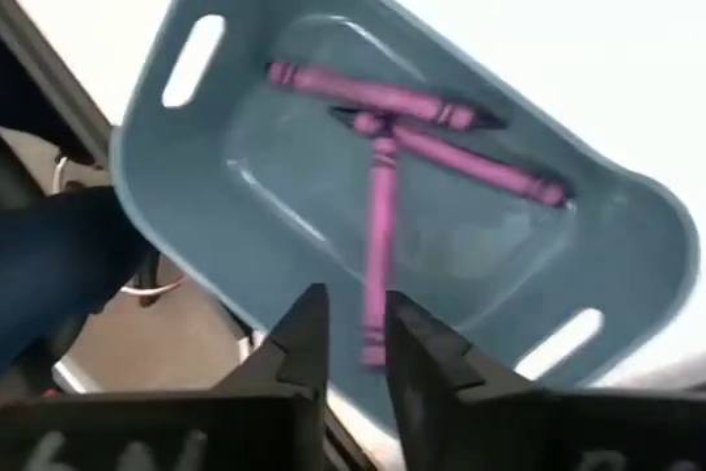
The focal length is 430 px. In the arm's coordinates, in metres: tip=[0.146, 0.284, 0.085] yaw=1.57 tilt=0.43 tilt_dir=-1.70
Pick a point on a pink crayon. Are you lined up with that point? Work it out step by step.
Pink crayon: pixel (378, 242)
Going straight down, the gripper lands at: (410, 239)
Offset right in the image ≈ -0.009 m
Offset up in the image ≈ 0.002 m
Image right, in the arm's axes = (cos(yaw), sin(yaw)) = (cos(1.57), sin(1.57)) = (0.001, 1.000)
Image up, in the arm's axes = (-sin(yaw), cos(yaw)) = (-1.000, 0.001)
Move = offset right × image right + offset up × image up = -0.009 × (0.001, 1.000) + 0.002 × (-1.000, 0.001) = (-0.002, -0.009) m
Target = tip + move = (0.146, 0.284) + (-0.002, -0.009) = (0.144, 0.275) m
Distance to move = √((-0.002)² + (-0.009)²) = 0.009 m
Lined up (within 0.02 m)? 0.009 < 0.02, so yes
